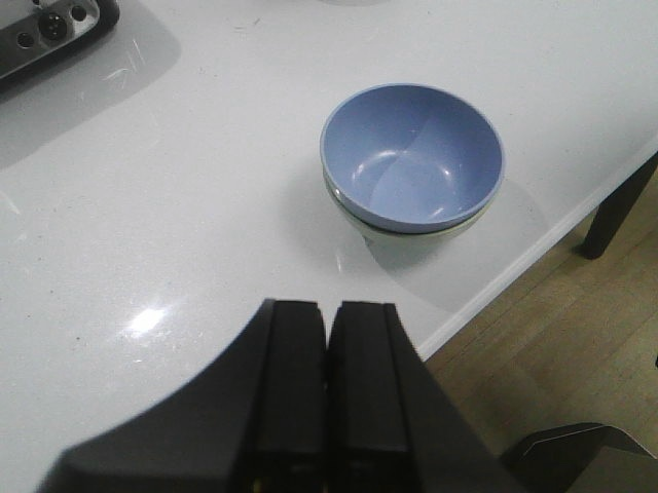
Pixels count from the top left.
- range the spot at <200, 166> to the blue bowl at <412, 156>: 193 millimeters
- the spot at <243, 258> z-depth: 410 millimeters
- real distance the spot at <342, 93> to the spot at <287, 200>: 135 millimeters
